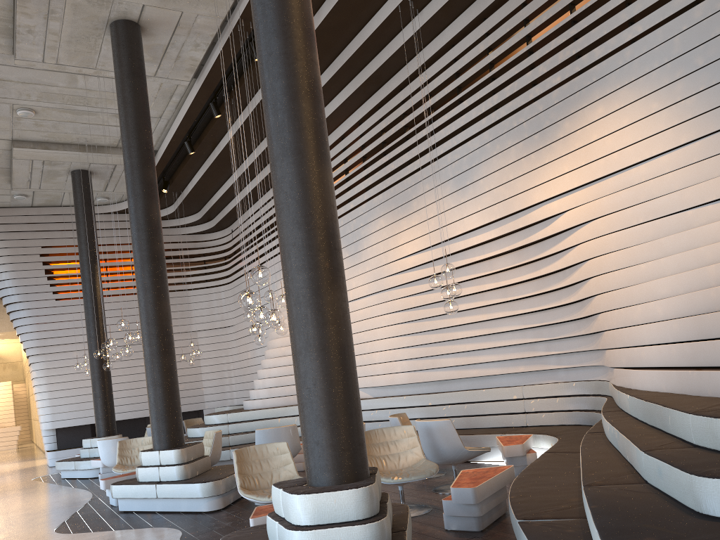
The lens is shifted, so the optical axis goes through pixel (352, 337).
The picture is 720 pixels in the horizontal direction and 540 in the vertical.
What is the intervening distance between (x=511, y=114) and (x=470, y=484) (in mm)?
4267

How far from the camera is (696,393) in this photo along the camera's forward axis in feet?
13.2

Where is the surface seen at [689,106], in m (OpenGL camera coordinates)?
(2.76, 1.89, -5.09)

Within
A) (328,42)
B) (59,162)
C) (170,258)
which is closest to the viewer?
(328,42)

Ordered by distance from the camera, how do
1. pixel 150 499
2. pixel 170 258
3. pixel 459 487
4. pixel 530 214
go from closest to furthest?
pixel 459 487 < pixel 530 214 < pixel 150 499 < pixel 170 258

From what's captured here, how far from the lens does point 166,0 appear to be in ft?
24.2

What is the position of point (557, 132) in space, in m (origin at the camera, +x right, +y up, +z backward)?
(2.07, 2.07, -6.28)

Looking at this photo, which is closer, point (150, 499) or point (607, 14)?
point (607, 14)

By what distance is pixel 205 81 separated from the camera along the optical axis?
30.5 ft

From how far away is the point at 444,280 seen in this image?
8298mm

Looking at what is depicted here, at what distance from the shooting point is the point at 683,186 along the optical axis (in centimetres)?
519

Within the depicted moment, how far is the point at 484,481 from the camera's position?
4.84 meters

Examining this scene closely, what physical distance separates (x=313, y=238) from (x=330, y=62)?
6.24 meters

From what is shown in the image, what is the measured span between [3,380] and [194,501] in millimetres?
30095

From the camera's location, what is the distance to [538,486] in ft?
14.4

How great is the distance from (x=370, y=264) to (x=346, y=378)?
6.16 meters

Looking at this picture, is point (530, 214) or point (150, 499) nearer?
point (530, 214)

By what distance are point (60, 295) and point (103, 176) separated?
357cm

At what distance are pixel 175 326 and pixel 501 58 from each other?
35.5ft

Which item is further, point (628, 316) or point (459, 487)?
point (628, 316)

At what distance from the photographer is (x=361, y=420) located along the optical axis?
3.66m

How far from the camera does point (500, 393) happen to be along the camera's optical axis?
322 inches

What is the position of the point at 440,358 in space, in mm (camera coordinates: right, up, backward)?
(1235, -298, -8728)
